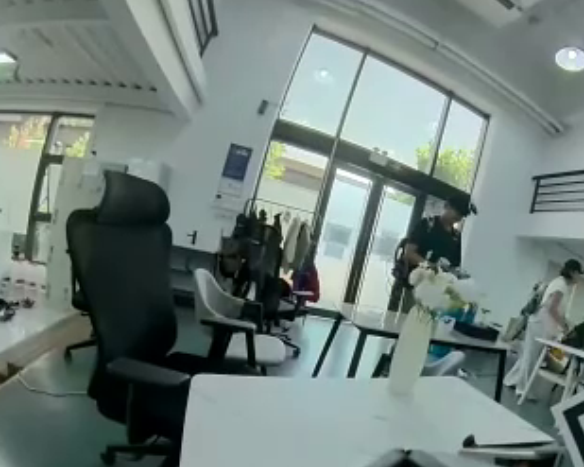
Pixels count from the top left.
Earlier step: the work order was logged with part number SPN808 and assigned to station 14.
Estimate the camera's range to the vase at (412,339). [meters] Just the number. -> 0.54
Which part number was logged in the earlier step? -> Part number SPN808.
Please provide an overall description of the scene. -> The photo shows a bright, white-walled interior with a high ceiling and large dark-framed windows and doors. Office chairs and light-topped tables are spread across the room, and garments hang near the entrance. Two people are standing in the background on the right.
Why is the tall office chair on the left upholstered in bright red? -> It is black, not bright red.
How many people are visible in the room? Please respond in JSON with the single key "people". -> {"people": 2}
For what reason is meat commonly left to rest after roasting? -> Resting allows the meat to retain more of its juices when it is carved.
